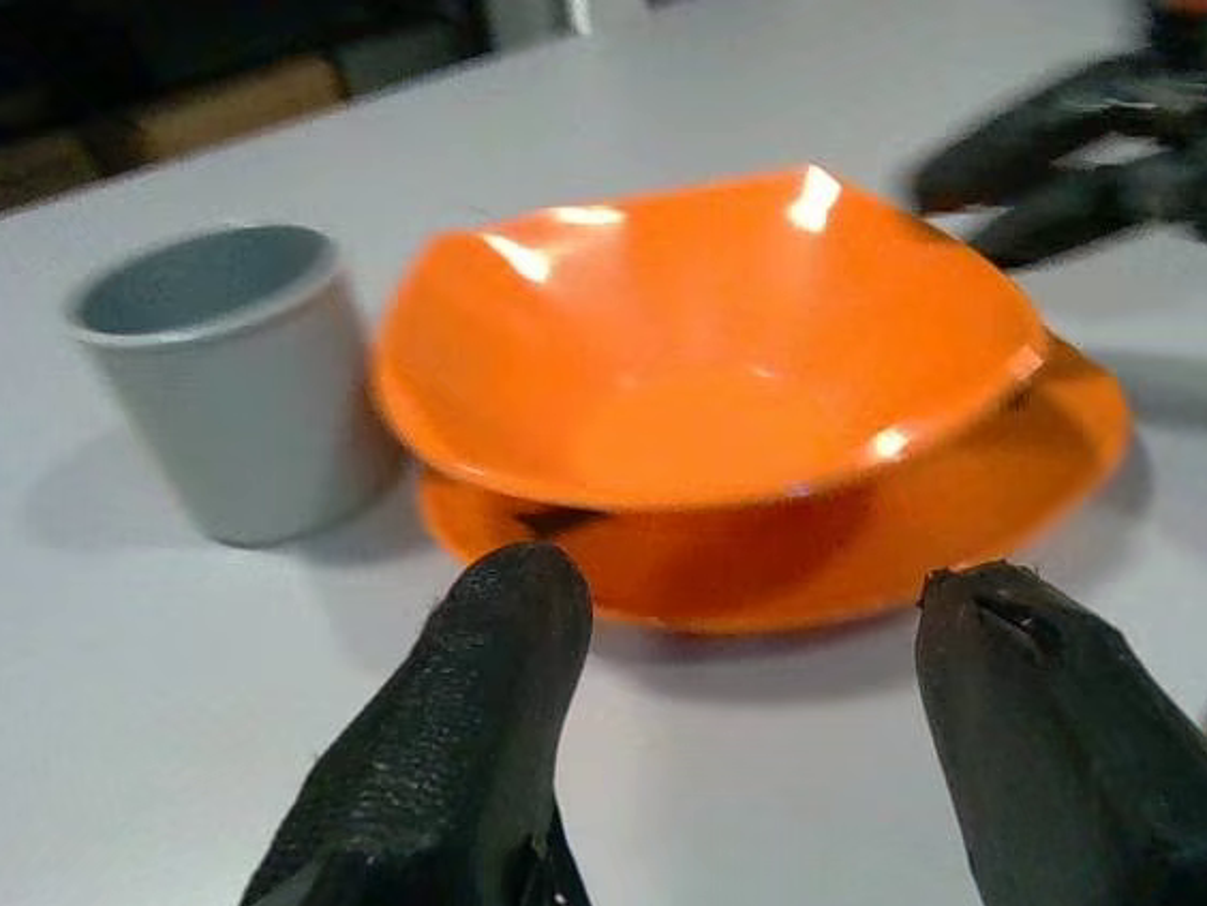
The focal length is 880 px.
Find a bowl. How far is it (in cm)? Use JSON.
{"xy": [705, 345], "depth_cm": 32.7}
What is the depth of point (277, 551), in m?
0.286
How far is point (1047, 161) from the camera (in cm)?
25.9
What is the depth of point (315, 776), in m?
0.064
